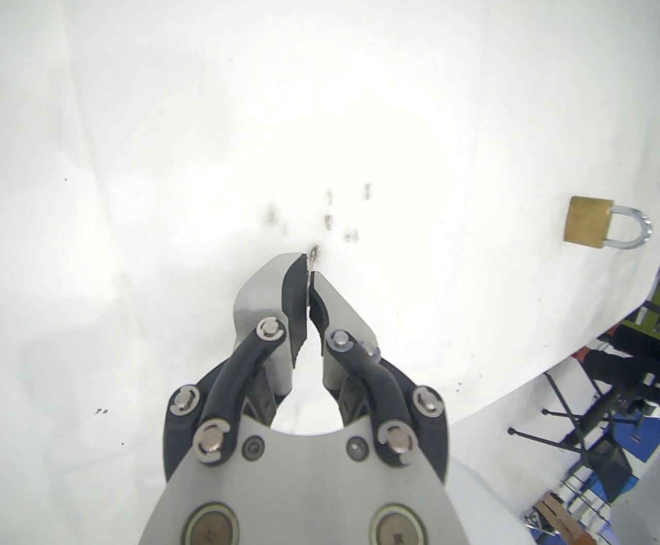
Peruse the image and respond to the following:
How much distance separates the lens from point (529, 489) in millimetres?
2898

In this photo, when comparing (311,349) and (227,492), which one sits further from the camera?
(311,349)

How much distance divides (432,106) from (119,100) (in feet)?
0.504

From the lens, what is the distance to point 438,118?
0.140 m

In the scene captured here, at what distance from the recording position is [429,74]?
12.9 centimetres

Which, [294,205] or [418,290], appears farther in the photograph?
[418,290]

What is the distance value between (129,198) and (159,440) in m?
0.147

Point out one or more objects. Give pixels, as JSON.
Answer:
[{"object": "silver shackle", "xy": [631, 227]}, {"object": "key", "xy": [311, 270]}]

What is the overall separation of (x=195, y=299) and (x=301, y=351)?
0.074 metres

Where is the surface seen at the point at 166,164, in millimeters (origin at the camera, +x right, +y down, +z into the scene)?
(-62, -47, 102)

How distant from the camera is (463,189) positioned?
16.4 centimetres

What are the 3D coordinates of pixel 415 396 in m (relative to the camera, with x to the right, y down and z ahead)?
(0.031, 0.037, 0.074)

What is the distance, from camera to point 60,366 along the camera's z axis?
0.115m

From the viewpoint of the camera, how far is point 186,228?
114mm

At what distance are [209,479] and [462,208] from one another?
19.7cm

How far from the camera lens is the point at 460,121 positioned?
0.146 m

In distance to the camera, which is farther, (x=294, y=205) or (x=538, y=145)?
(x=538, y=145)

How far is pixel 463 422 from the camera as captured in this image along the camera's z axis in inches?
64.23
